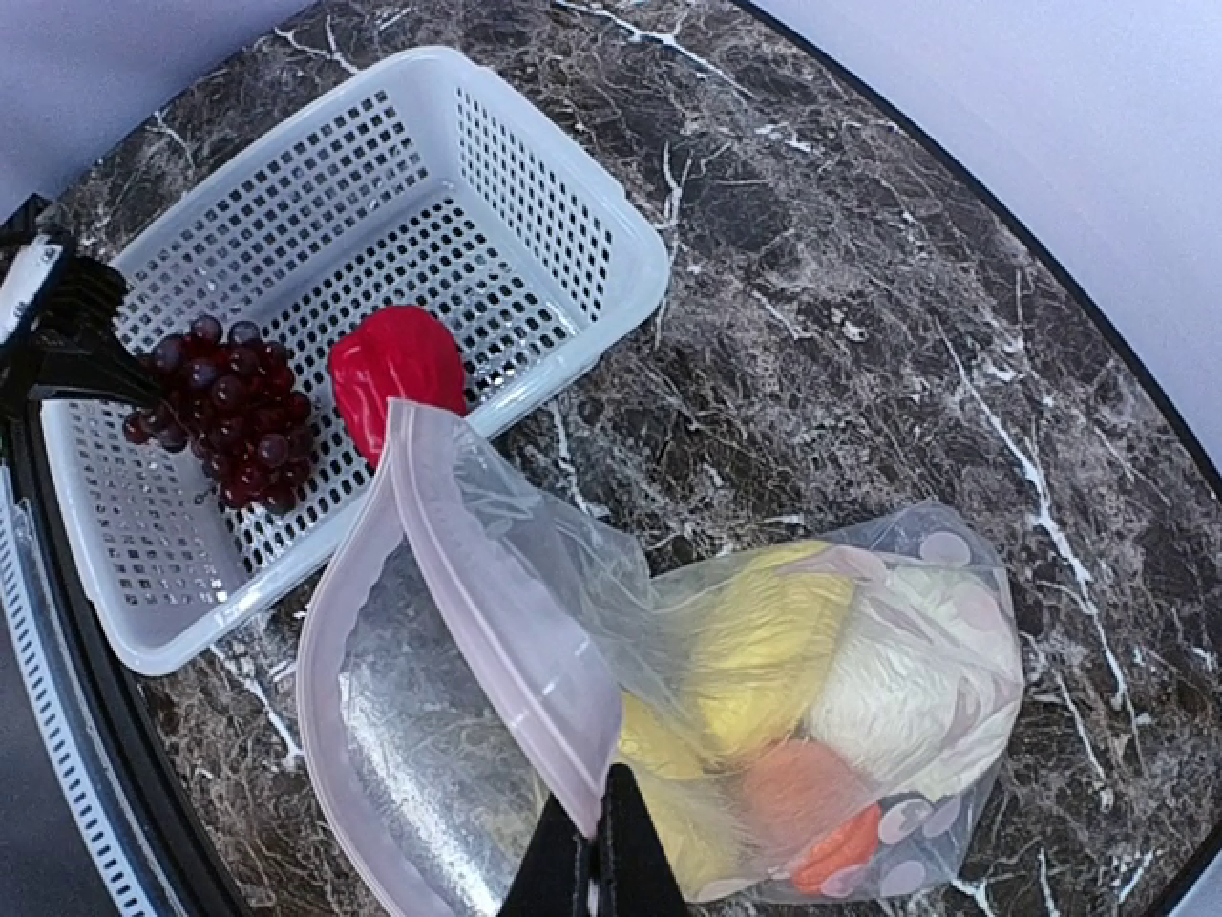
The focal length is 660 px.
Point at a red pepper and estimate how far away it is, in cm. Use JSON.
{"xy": [401, 354], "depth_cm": 33.5}
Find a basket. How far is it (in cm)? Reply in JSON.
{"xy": [422, 186], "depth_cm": 43.0}
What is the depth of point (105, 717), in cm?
35.6
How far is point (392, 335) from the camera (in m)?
0.336
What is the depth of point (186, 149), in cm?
50.8
